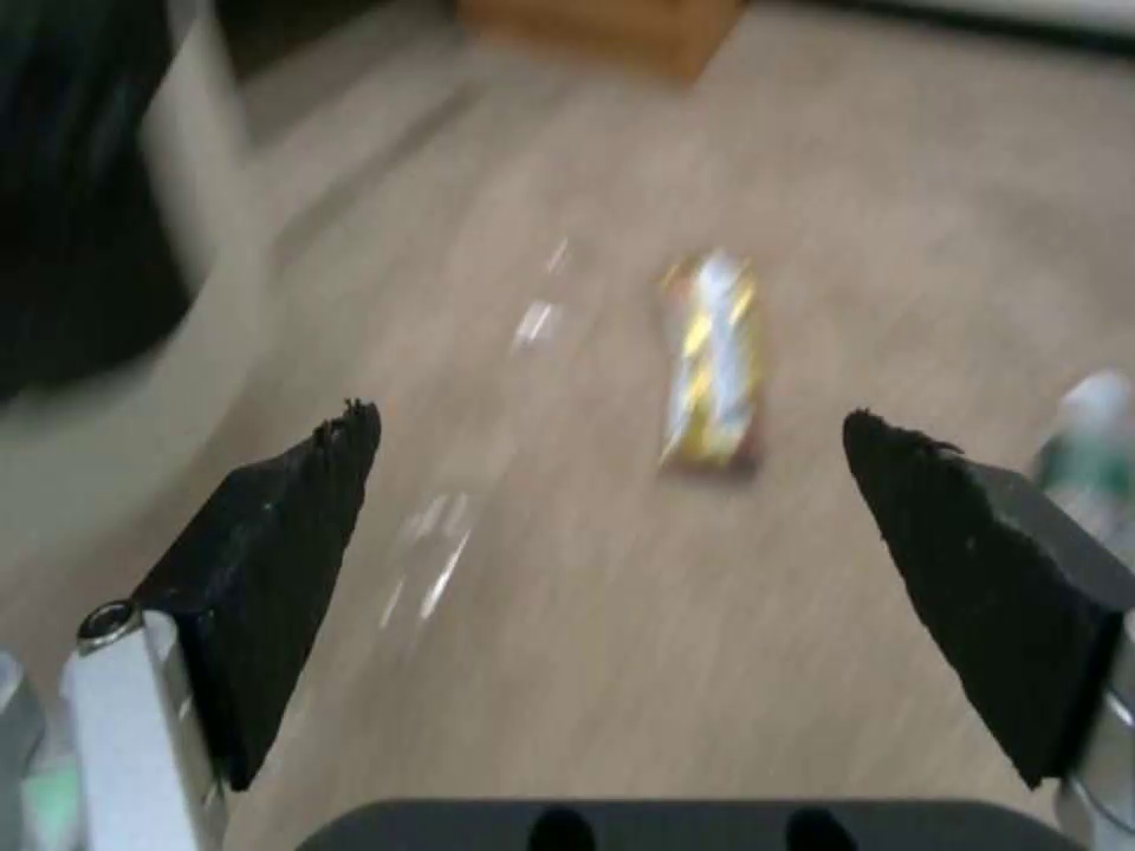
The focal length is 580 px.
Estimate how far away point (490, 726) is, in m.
0.335
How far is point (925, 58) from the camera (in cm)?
83.8
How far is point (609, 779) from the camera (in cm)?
31.9
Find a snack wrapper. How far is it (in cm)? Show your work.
Position in the image: (713, 359)
Endpoints: (670, 360), (763, 360)
Size in pixels = 763 - 670 = 93 px
Physical size ~ 8.1 cm
Distance from the camera = focal length * physical size / size in pixels = 580 * 8.1 / 93 = 50.5 cm
